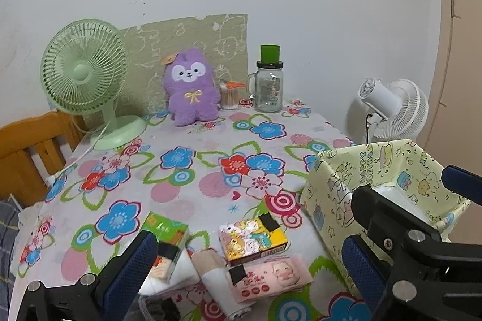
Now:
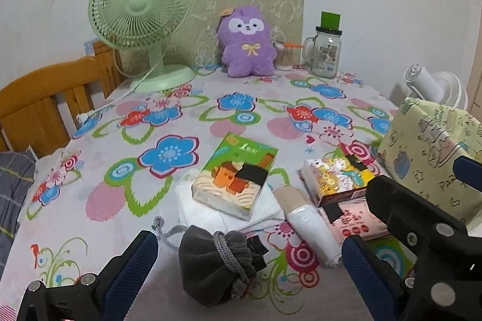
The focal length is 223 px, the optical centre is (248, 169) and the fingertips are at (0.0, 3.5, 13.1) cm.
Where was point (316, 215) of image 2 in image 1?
[221, 278]
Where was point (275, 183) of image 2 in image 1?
[197, 247]
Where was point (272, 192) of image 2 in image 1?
[189, 257]
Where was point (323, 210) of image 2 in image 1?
[229, 273]
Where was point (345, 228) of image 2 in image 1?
[245, 289]
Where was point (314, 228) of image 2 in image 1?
[217, 290]
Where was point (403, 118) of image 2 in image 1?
[316, 174]
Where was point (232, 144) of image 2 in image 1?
[151, 225]
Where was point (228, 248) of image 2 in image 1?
[146, 308]
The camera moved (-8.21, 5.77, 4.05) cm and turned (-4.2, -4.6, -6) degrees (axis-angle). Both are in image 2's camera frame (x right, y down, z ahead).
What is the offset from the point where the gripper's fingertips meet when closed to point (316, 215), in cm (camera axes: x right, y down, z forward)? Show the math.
Match in image 1: (221, 278)
Lens distortion: too large to triangulate
Depth by eye ≈ 18.8 cm
Right of the camera ≈ 6.0 cm
Down from the camera ≈ 4.1 cm
Offset = (right, down, depth) - fingertips = (6.0, 4.1, 18.8) - (0.0, 3.5, 13.1) = (6.0, 0.6, 5.7) cm
Would the fingertips close on that exact spot? no
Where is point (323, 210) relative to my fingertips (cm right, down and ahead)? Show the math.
Match in image 1: (229, 273)
Lens distortion: too large to triangulate
Depth by eye ≈ 19.4 cm
Right of the camera ≈ 6.9 cm
Down from the camera ≈ 3.8 cm
Offset = (right, down, depth) - fingertips = (6.9, 3.8, 19.4) - (0.0, 3.5, 13.1) = (6.9, 0.3, 6.3) cm
Would the fingertips close on that exact spot? no
